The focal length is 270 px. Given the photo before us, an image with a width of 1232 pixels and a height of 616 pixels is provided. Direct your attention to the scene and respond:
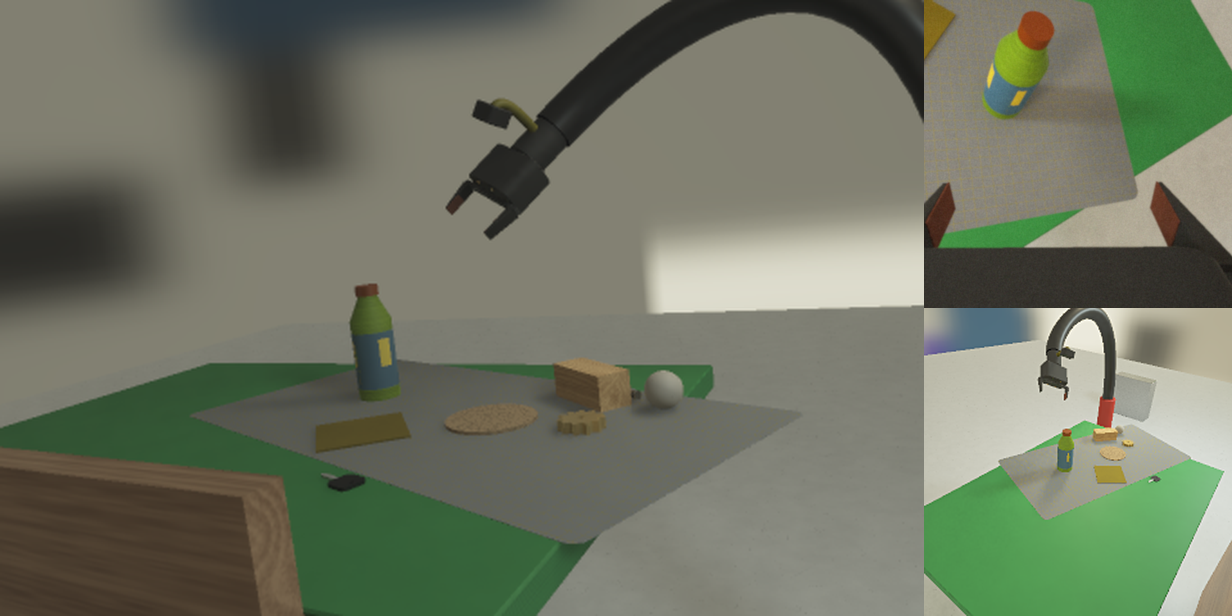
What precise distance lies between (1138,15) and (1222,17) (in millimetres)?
1873

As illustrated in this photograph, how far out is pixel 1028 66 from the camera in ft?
0.834

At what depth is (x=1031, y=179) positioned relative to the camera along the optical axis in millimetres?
347

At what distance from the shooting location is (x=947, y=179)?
0.301m

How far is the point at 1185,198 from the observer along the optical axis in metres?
1.389

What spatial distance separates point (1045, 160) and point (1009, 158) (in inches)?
1.91

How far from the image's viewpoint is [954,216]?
11.57 inches

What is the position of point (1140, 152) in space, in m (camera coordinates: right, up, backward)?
(0.098, 0.002, -0.442)

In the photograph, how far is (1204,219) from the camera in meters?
1.406

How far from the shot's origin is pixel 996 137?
13.39 inches

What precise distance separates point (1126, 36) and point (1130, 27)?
0.025m

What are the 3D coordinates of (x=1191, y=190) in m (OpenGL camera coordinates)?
(0.563, -0.183, -1.421)

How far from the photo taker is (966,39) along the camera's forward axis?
35.7 cm

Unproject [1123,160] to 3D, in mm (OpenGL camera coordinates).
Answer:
(68, -10, -422)

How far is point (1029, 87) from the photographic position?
11.07 inches
